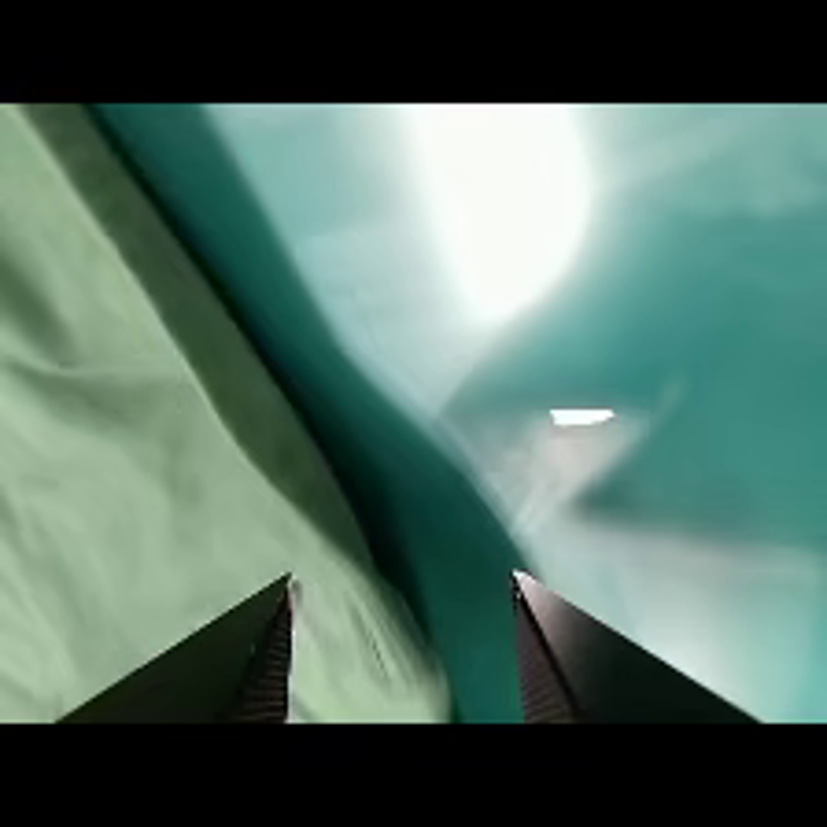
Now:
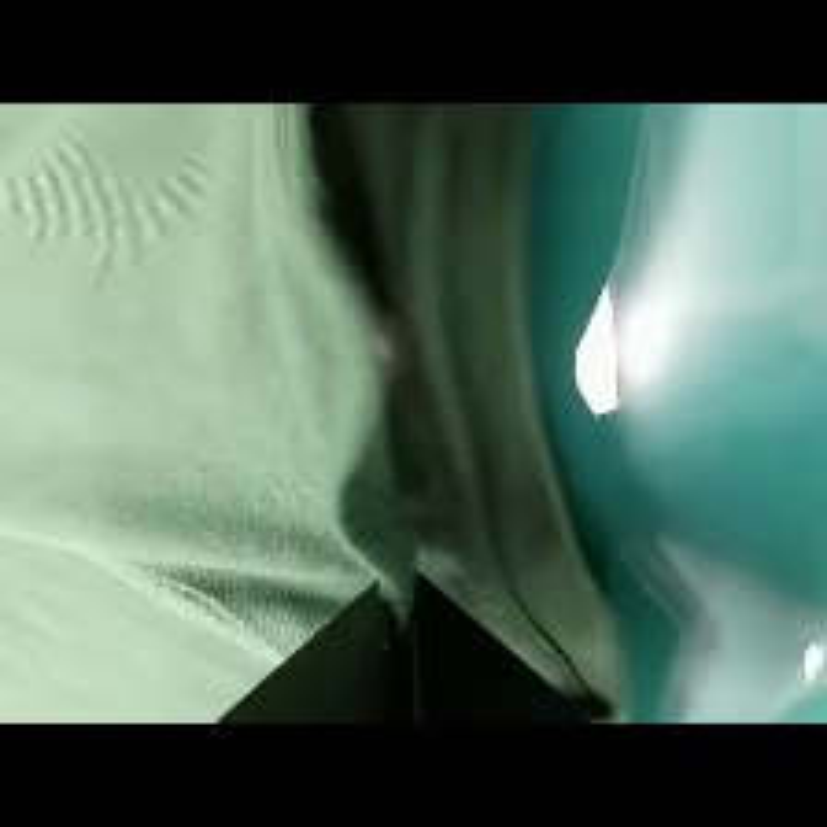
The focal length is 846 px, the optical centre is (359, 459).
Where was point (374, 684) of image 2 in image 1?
on the gripper
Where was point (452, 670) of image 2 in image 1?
on the gripper
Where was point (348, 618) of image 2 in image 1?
on the gripper
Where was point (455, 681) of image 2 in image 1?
on the gripper
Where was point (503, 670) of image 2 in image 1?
on the gripper
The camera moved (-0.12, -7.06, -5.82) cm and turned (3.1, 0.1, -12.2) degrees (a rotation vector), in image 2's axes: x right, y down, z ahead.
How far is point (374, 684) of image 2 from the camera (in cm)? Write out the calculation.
In image 1: it moves with the camera, so can't triangulate
Estimated depth ≈ 14.6 cm
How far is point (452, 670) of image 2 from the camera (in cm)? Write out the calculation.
In image 1: it moves with the camera, so can't triangulate
Estimated depth ≈ 14.3 cm
